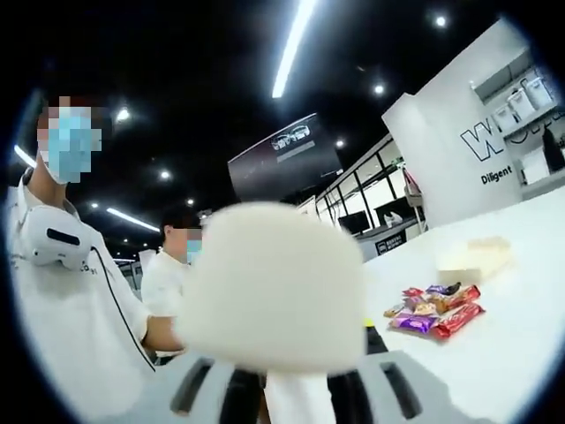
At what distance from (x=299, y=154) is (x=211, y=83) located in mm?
1871

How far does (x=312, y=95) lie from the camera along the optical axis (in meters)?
2.29

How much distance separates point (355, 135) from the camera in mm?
3478

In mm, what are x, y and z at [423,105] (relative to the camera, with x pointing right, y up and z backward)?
(1870, 1675, -1772)

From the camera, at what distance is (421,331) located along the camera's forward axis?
180 millimetres

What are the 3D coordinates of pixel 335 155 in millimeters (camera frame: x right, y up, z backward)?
(193, 299, -786)

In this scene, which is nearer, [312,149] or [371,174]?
[312,149]

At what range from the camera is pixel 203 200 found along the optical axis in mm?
4287

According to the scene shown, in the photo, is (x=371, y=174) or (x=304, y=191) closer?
(x=304, y=191)

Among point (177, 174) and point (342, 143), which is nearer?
point (177, 174)

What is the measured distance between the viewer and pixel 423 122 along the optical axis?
6.152 ft

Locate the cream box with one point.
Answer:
(472, 256)

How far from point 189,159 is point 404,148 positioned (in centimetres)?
361.7

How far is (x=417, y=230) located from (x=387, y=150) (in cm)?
201.3

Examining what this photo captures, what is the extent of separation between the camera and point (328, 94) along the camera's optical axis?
90.35 inches

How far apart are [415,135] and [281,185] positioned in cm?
244.9

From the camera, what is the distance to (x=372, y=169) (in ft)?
12.98

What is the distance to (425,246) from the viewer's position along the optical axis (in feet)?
2.18
